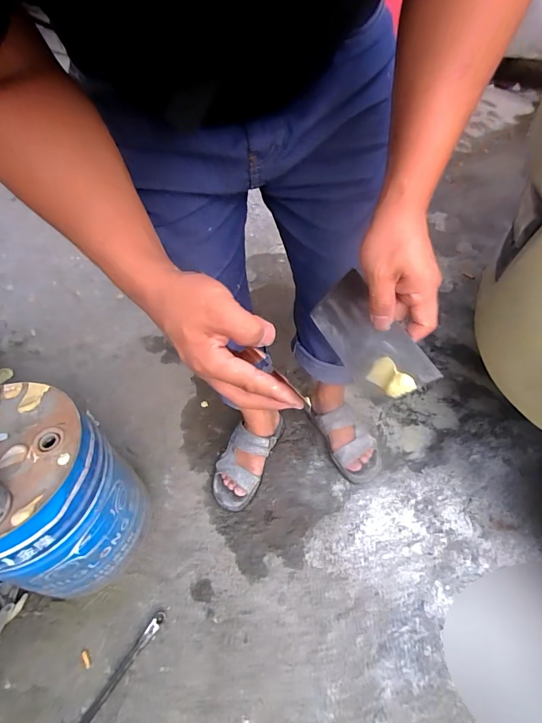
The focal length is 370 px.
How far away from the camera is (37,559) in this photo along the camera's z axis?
1.725 feet

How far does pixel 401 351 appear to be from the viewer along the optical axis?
356 mm

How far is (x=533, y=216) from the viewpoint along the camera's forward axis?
0.448 metres

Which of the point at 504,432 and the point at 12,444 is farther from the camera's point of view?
the point at 504,432

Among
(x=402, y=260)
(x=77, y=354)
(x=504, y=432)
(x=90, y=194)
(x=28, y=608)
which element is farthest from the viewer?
(x=77, y=354)

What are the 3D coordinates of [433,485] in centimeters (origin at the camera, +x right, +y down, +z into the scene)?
(35.2, 26.9, 80.4)

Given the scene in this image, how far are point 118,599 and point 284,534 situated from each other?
341mm

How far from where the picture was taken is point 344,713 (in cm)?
59.1

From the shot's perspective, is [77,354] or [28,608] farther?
[77,354]

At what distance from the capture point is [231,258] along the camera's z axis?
21.20 inches

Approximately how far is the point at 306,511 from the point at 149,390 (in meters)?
0.545

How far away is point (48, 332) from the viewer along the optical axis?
117.7 cm

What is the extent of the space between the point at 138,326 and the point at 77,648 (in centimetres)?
80.9

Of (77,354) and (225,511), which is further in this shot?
(77,354)

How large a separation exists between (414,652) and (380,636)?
5.8cm

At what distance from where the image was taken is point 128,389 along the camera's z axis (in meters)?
1.060

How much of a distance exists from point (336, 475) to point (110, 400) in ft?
2.143

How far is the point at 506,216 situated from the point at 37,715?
1918 millimetres

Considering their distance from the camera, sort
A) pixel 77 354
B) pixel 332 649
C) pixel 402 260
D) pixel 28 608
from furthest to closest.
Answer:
pixel 77 354, pixel 28 608, pixel 332 649, pixel 402 260

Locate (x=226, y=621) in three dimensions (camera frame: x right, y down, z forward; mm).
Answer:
(-82, 476, 680)

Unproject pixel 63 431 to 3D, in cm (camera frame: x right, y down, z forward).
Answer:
(-31.0, 10.5, 55.5)

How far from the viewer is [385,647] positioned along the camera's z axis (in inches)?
25.11

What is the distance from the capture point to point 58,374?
3.630 feet
